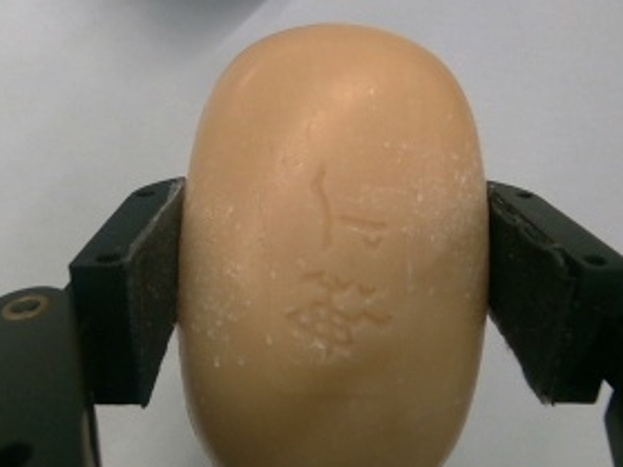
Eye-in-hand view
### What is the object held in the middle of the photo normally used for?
It looks like a bar of soap, which is used for washing hands or the body.

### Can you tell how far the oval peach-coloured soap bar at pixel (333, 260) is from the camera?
0.079 m

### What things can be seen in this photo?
A bar of soap, black gripper fingers, a pale surface

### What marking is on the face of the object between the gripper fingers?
It has shallow engraved characters pressed into its smooth face.

